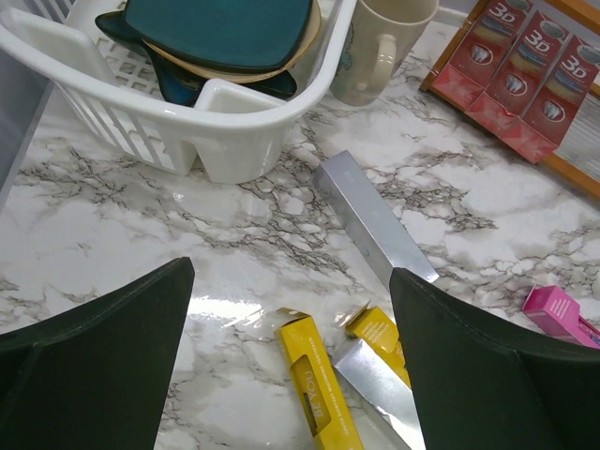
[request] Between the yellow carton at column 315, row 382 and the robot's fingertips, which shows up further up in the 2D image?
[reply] the robot's fingertips
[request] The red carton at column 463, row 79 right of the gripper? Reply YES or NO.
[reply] YES
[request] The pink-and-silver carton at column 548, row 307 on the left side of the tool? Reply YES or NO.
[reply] NO
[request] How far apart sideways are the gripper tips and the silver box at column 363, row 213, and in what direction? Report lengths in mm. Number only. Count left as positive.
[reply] -70
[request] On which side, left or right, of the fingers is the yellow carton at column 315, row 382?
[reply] right
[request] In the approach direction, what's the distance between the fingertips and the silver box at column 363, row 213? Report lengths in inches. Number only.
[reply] 7.0
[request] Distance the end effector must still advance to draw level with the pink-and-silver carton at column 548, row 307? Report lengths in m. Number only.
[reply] 0.108
